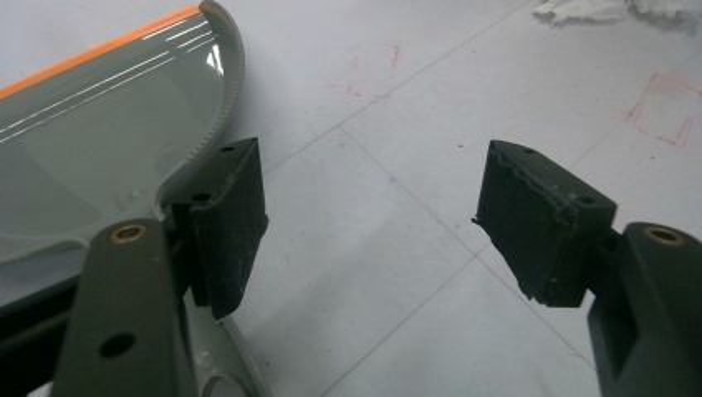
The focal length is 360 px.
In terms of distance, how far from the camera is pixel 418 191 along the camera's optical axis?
0.551 feet

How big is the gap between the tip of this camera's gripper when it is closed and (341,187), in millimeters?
63

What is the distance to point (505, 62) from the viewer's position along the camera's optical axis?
20.6 cm

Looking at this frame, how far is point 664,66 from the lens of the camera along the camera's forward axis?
19.8 cm

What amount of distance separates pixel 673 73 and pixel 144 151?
0.286 metres

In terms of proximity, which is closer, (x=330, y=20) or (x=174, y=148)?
(x=174, y=148)

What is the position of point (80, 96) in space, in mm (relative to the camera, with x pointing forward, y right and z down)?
(202, -153, -58)

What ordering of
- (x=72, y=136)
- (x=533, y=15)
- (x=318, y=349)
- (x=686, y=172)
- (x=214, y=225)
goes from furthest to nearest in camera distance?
(x=533, y=15) → (x=72, y=136) → (x=686, y=172) → (x=318, y=349) → (x=214, y=225)

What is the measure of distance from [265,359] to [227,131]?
11.5 centimetres

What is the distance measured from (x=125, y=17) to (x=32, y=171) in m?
0.123

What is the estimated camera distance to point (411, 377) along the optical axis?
0.130 m

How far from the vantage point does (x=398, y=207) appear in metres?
0.164

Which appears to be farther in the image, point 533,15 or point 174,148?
point 533,15

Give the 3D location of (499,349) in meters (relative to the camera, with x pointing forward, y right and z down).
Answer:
(0.134, 0.055, 0.056)

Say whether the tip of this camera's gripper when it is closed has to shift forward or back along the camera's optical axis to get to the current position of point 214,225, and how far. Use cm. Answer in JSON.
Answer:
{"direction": "back", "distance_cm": 3.1}

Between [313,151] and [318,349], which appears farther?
[313,151]

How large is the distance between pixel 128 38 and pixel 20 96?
6.7 cm

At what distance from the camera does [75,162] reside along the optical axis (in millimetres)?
181

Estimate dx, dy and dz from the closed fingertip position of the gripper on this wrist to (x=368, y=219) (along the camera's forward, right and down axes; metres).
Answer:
(0.054, 0.003, 0.014)

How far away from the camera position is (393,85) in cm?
20.1

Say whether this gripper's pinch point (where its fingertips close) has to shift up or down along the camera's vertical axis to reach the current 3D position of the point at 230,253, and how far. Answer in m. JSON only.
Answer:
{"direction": "down", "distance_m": 0.017}

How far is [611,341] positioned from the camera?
0.216ft

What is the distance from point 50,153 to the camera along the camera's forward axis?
18.4cm

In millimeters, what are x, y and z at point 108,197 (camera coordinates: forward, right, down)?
(171, -116, -1)

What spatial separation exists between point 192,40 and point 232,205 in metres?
0.183

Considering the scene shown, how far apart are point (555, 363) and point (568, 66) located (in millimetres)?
160

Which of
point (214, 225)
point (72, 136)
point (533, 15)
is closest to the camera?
point (214, 225)
